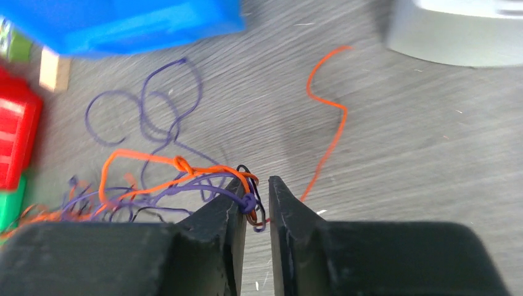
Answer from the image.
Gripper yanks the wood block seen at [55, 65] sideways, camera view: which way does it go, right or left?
right
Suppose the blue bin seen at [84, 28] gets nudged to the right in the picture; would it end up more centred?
yes
